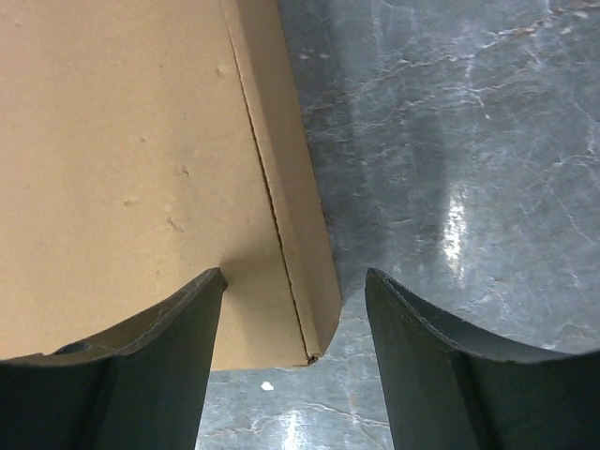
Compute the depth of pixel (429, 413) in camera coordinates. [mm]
Approximately 79 mm

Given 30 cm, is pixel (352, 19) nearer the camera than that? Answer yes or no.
Yes

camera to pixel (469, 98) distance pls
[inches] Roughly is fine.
Approximately 7 in

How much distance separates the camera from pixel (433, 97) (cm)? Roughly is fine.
Approximately 17 cm

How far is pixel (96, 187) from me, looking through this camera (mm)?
Approximately 160 mm

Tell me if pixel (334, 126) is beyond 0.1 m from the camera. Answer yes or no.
Yes

